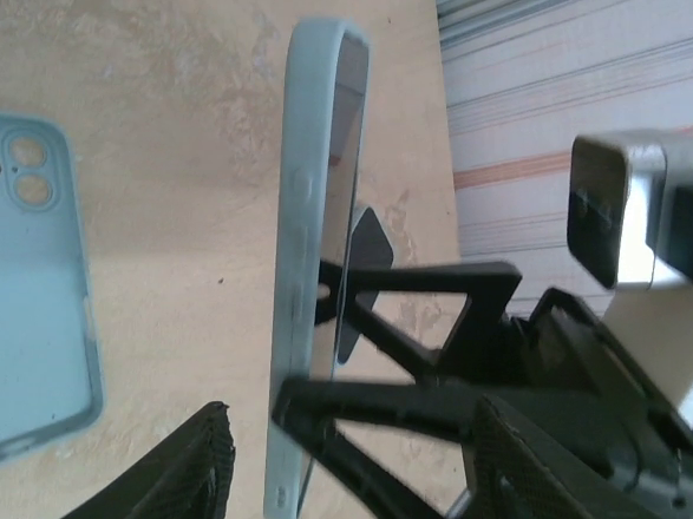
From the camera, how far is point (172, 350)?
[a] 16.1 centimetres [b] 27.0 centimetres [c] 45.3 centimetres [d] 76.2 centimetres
b
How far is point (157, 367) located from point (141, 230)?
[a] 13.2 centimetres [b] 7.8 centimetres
b
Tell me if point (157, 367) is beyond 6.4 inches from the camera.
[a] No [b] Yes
b
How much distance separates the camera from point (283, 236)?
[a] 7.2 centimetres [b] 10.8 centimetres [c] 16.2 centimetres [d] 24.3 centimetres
b
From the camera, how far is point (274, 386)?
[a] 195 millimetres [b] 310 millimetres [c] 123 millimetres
c
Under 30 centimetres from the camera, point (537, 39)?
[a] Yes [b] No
b
